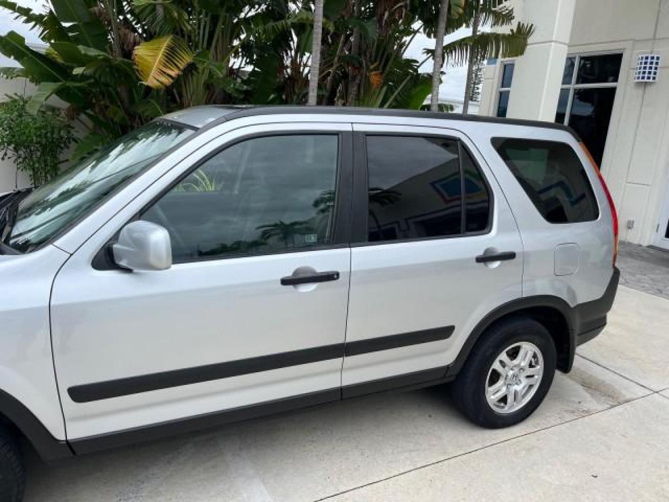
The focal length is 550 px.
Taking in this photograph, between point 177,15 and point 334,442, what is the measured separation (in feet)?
16.1

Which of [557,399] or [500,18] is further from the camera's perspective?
[500,18]

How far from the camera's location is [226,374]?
243 cm

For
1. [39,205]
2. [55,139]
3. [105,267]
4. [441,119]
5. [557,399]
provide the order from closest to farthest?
1. [105,267]
2. [39,205]
3. [441,119]
4. [557,399]
5. [55,139]

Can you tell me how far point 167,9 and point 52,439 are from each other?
16.8ft

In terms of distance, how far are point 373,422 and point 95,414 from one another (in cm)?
177

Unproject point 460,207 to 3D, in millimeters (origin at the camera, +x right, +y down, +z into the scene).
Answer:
(692, -242, 3021)

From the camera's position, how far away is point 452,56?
7.62m

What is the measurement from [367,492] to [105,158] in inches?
85.7

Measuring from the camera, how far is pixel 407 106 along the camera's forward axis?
7816 millimetres

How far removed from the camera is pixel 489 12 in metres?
7.48

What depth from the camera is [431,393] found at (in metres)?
3.85

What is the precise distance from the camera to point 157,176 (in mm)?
2283

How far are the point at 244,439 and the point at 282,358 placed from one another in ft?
2.99

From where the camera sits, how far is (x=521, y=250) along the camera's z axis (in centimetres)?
314

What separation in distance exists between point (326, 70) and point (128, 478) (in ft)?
19.0

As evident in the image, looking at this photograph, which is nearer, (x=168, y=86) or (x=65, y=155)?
(x=168, y=86)

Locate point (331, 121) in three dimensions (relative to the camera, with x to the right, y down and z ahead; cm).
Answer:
(-1, -64, 270)

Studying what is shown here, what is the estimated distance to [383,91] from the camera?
294 inches

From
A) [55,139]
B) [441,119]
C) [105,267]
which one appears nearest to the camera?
[105,267]

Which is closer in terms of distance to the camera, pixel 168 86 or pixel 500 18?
pixel 168 86

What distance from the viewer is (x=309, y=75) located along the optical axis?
6.63 meters

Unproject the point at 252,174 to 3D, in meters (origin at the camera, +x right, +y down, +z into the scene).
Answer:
(-0.38, -0.36, 2.54)
